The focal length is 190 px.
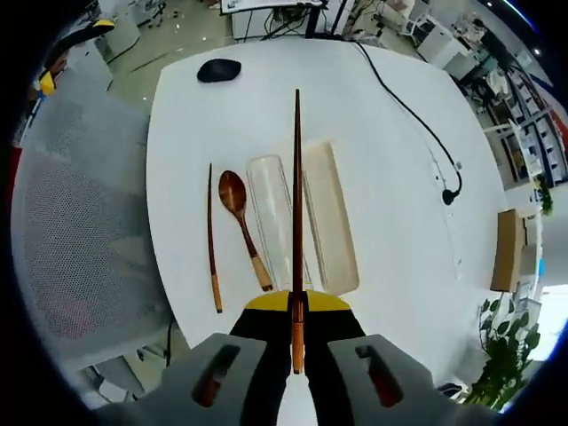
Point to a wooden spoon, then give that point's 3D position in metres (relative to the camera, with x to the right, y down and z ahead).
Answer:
[241, 222], at (-0.075, 0.022, 0.267)

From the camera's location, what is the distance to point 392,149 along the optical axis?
1.111 feet

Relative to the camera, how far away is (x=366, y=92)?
362 millimetres

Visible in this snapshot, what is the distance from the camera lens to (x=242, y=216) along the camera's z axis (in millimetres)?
270

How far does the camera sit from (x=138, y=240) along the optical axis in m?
0.25

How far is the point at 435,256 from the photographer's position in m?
0.31

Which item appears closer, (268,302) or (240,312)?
(268,302)

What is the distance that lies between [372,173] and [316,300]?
0.28 meters

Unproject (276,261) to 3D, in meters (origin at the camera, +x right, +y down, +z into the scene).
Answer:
(-0.025, 0.079, 0.269)

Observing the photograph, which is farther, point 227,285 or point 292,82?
point 292,82

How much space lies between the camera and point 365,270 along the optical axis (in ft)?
0.94

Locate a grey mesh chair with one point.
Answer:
(80, 240)

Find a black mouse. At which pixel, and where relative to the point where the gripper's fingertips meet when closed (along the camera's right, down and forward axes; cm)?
[218, 69], offset (-17.0, -34.9, 16.9)

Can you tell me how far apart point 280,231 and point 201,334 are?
0.22m

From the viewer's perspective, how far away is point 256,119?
1.012 feet

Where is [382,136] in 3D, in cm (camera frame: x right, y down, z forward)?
(18.7, -14.9, 34.1)

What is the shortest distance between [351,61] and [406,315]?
2.078 ft

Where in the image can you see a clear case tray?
(273, 222)

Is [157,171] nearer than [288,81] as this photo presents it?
Yes

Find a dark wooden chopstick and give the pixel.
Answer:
(297, 204)

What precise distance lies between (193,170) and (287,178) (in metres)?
0.16

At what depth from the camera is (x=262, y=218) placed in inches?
10.92

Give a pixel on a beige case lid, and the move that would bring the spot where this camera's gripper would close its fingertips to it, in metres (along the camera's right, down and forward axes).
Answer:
(328, 217), offset (0.042, -0.040, 0.152)
